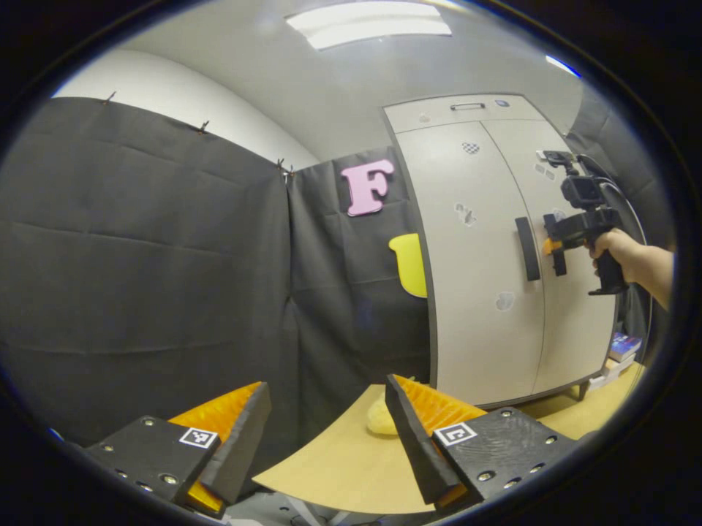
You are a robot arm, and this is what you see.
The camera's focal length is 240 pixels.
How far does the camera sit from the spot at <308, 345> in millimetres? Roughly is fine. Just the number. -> 1181
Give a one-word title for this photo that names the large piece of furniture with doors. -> Cabinet
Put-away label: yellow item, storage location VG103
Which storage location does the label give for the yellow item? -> Location VG103
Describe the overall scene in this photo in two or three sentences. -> A fisheye view shows a two-jaw gripper with black and orange fingers in front of a pale cabinet and black cloth hung as a backdrop. A hand on the right holds another black device near the cabinet doors. A wooden surface with a yellow object on it is visible below.
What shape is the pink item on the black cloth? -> It is shaped like the capital letter F.
